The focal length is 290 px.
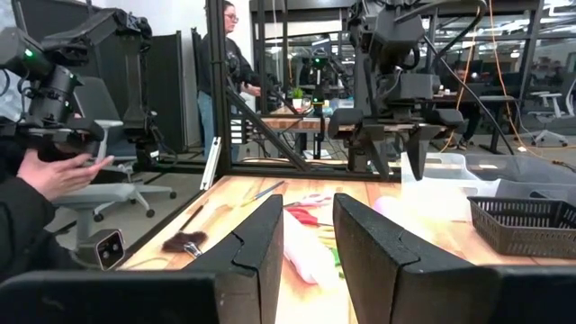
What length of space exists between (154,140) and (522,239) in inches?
33.69

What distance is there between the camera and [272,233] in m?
0.08

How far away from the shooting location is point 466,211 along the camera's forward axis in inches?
20.65

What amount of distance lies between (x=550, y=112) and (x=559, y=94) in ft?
0.83

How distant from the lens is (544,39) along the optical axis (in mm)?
4086

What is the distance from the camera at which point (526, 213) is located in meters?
0.48

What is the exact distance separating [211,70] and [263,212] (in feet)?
2.35

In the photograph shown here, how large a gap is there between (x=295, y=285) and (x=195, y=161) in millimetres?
574

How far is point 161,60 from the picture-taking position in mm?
3126

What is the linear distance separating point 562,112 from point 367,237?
582.1cm

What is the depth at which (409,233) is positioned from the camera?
7.6 cm

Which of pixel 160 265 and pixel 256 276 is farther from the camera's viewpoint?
pixel 160 265

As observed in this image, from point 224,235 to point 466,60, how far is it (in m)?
4.76

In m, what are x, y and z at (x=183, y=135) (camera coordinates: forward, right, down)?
(3.245, -1.137, -0.283)

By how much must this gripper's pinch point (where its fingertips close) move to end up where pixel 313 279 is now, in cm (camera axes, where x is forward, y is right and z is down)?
(26.8, 2.4, 13.3)

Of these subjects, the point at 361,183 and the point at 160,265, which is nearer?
the point at 160,265

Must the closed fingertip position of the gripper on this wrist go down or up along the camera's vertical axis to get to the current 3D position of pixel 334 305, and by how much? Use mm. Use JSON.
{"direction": "down", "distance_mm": 151}

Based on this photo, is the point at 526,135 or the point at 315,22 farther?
the point at 526,135

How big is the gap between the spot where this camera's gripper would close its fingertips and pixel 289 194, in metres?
0.57

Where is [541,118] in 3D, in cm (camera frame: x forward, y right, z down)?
(430.7, 376.2, -63.1)

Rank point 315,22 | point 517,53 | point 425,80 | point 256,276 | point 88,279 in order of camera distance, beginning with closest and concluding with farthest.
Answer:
point 88,279, point 256,276, point 425,80, point 315,22, point 517,53

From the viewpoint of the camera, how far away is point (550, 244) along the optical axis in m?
0.40

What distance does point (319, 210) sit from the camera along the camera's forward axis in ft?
1.93

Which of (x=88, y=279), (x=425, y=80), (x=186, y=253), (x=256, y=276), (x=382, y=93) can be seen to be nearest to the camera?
(x=88, y=279)

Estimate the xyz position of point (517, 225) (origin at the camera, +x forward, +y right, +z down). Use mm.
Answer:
(491, 389, 108)

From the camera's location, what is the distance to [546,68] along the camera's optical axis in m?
4.15

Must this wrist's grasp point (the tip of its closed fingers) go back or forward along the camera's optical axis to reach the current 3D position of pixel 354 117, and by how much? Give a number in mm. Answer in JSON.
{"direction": "forward", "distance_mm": 294}
